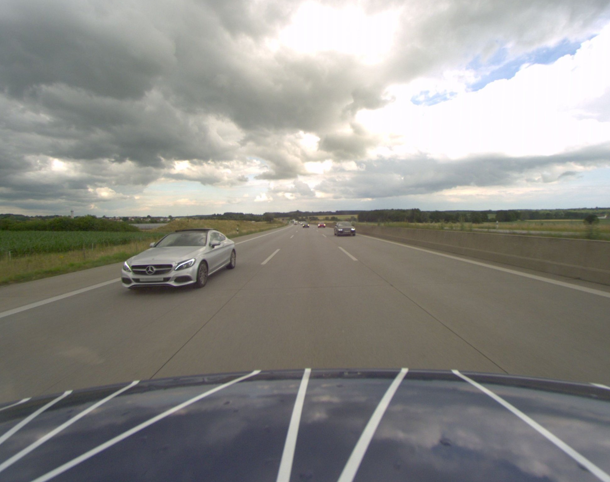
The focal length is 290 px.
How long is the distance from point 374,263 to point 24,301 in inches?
394

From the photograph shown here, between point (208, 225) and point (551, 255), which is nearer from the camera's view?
point (551, 255)

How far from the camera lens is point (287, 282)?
7947mm

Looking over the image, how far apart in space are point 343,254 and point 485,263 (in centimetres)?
592

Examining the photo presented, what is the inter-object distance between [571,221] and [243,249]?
36.4 m

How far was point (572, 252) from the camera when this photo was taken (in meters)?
6.81

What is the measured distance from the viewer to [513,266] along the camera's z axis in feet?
28.4

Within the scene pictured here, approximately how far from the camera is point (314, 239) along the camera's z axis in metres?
25.5

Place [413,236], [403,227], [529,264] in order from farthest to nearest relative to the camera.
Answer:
[403,227] > [413,236] > [529,264]

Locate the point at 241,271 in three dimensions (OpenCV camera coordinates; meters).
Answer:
(-2.22, 1.05, 10.13)

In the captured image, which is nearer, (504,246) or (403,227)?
(504,246)

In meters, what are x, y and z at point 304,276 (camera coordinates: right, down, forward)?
(-0.01, 1.05, 8.75)

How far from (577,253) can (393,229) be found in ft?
48.5

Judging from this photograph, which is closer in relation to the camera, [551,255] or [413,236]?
[551,255]

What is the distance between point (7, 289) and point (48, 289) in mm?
1401

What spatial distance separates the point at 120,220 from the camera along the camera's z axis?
230 ft

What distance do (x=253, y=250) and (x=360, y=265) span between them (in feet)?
27.8

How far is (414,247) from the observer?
1609 cm

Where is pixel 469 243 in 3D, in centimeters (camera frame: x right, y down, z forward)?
(646, 8, 1115)

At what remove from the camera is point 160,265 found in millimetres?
6611

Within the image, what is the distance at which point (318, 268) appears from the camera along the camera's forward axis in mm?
10089

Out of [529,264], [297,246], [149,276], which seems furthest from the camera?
[297,246]

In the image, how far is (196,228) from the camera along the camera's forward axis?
2719 inches
